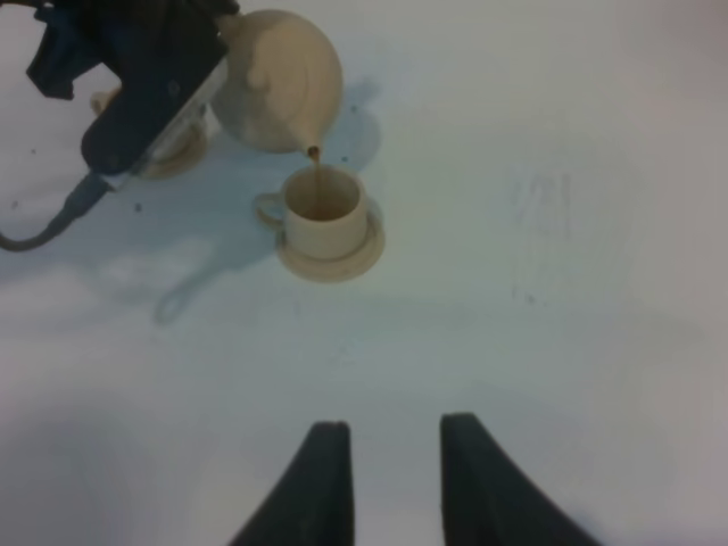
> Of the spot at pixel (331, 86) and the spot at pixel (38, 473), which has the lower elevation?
It's the spot at pixel (38, 473).
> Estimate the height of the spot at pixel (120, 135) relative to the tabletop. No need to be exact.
Its height is 16 cm.
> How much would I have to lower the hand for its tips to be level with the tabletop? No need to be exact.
The tips are 25 cm up.
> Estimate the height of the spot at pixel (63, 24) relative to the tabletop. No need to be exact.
It's 19 cm up.
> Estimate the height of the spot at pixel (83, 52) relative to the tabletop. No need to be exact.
Its height is 17 cm.
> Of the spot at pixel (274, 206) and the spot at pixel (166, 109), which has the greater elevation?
The spot at pixel (166, 109) is higher.
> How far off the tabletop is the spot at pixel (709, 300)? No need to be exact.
It's 0 cm up.
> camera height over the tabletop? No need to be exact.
The camera is at 36 cm.
